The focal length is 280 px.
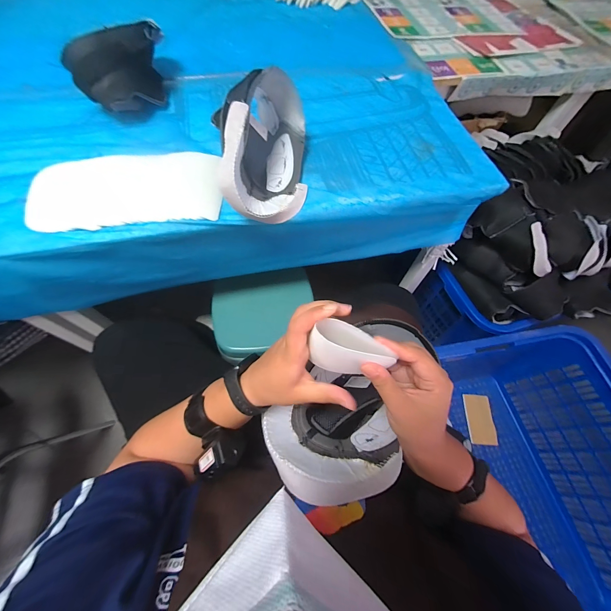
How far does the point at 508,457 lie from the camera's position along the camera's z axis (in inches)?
40.78

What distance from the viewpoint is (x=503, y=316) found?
0.835 m

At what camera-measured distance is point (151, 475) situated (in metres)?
0.307

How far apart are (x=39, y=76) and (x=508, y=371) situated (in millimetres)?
1725

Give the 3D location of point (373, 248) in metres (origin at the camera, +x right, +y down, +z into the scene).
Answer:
(0.162, -0.135, 0.667)

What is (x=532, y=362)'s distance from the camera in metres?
1.000

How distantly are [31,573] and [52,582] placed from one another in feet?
0.087

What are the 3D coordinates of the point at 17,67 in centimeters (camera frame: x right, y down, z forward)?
(-74.3, -61.3, 72.0)

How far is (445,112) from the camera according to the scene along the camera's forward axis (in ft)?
2.173

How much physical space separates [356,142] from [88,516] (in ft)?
2.389

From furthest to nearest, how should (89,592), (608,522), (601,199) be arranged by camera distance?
(608,522), (601,199), (89,592)

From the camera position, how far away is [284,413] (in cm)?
36.4

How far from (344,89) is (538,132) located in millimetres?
833

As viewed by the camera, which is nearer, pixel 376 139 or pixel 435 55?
pixel 376 139

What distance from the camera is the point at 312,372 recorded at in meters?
0.397

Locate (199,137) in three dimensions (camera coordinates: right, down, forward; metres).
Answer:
(-0.229, -0.364, 0.605)

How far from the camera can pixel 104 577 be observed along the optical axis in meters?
0.199

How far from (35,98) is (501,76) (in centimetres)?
121.6

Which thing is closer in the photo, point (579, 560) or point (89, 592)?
point (89, 592)

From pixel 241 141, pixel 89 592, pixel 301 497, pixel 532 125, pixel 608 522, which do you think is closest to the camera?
pixel 89 592

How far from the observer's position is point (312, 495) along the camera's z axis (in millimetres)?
292

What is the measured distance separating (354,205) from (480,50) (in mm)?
803

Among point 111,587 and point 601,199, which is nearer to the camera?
point 111,587
